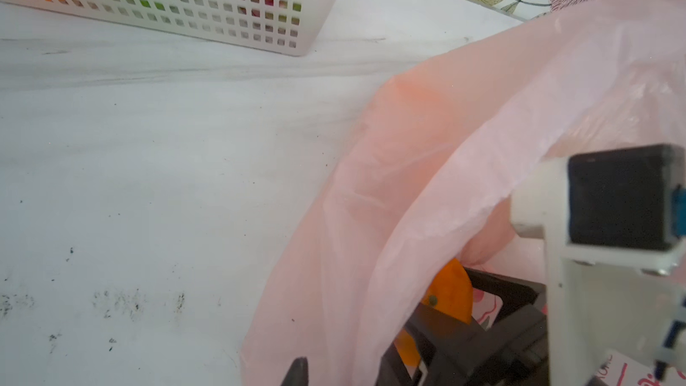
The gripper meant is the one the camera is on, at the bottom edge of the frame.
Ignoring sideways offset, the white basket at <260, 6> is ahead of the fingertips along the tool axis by 20.2 centimetres.
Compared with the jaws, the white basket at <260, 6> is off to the left.
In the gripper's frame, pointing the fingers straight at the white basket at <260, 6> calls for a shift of 6.1 centimetres to the left and 12.2 centimetres up.
